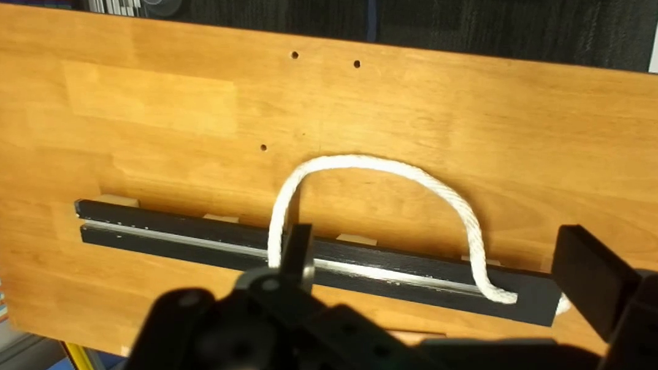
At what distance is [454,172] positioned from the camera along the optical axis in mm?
563

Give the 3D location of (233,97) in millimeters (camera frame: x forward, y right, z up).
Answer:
(612, -126, 117)

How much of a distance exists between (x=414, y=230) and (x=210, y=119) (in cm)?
31.9

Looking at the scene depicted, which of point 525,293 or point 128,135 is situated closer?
point 525,293

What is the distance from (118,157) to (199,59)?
212mm

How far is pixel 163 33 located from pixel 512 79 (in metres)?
0.446

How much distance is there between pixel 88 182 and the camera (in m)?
0.728

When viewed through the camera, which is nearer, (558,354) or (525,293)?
(558,354)

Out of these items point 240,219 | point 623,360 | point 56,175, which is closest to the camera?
point 623,360

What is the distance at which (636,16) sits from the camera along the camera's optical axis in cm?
121.3

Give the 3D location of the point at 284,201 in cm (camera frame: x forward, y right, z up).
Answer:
(59.4, -5.7, -2.2)

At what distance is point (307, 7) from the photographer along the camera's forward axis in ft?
4.823

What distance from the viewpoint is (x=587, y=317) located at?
0.135 metres

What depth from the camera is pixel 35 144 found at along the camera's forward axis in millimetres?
730

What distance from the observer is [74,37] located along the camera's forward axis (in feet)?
2.120

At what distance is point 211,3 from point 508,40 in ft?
3.212

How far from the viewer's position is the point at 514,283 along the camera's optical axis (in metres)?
0.532
